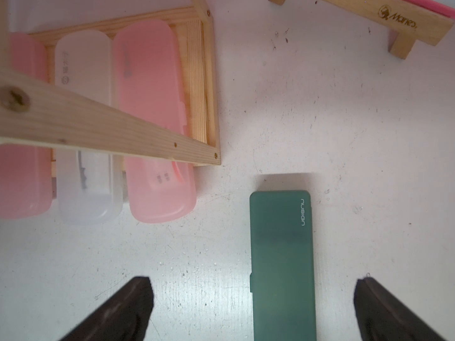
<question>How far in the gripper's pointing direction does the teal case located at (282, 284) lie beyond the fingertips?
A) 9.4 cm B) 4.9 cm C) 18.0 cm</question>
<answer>A)</answer>
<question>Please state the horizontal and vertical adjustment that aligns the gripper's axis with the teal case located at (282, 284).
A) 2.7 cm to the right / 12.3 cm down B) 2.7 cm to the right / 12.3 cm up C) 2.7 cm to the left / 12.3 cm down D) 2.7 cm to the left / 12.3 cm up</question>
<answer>A)</answer>
